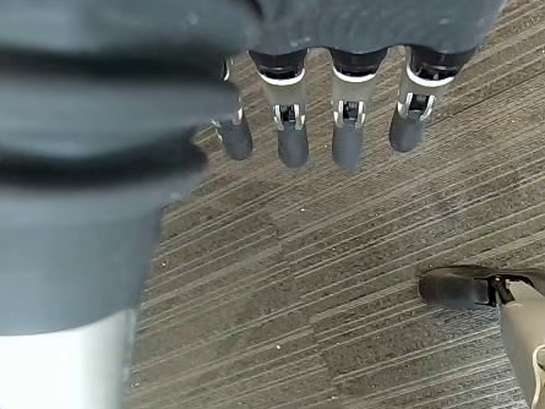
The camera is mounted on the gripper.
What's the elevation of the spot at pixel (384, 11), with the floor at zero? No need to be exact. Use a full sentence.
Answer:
Measured up from the floor, the spot at pixel (384, 11) is at 0.52 m.
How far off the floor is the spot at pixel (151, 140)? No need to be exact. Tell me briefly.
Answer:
The spot at pixel (151, 140) is 0.56 m above the floor.
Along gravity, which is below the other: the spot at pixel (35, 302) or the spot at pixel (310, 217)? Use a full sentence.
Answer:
Of the spot at pixel (35, 302) and the spot at pixel (310, 217), the spot at pixel (310, 217) is lower.
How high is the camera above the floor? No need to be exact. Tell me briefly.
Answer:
The camera is 0.61 m above the floor.
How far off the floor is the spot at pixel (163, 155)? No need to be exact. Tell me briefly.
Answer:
The spot at pixel (163, 155) is 0.55 m above the floor.
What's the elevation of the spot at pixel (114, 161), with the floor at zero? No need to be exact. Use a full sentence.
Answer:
Relative to the floor, the height of the spot at pixel (114, 161) is 0.56 m.
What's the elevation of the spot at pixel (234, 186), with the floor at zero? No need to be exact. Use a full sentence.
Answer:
Measured up from the floor, the spot at pixel (234, 186) is at 0.00 m.
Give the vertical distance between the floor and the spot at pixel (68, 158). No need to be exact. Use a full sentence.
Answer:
Measured up from the floor, the spot at pixel (68, 158) is at 0.56 m.
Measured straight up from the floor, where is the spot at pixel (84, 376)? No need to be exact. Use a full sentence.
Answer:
Measured up from the floor, the spot at pixel (84, 376) is at 0.55 m.
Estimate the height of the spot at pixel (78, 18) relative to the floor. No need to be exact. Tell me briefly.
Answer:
The spot at pixel (78, 18) is 0.57 m above the floor.
